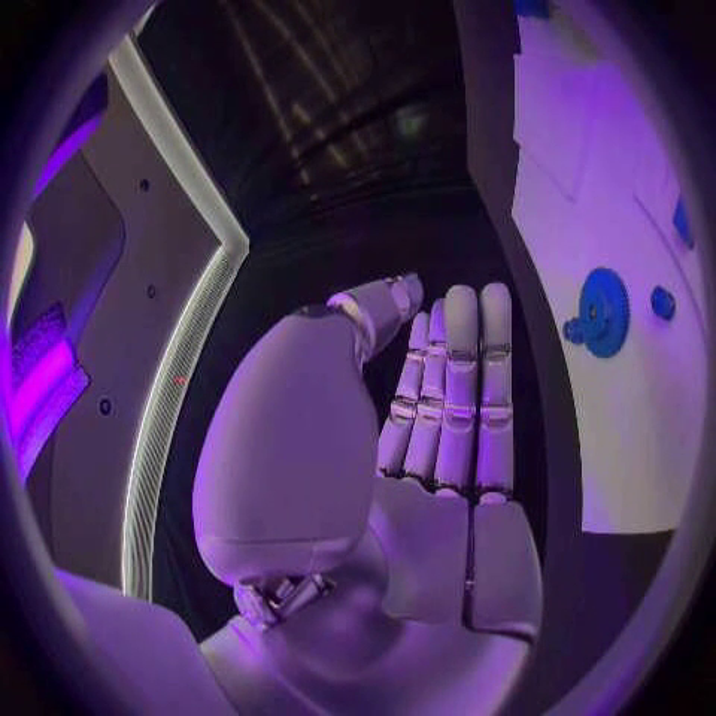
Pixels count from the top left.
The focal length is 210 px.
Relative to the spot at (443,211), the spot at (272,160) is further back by 18.4 cm.
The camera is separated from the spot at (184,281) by 108.9 cm.
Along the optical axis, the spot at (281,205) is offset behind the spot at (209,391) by 23.3 cm.
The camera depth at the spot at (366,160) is 89.5 cm.
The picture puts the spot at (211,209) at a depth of 118.2 cm.
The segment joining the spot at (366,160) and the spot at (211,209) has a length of 125.6 cm.
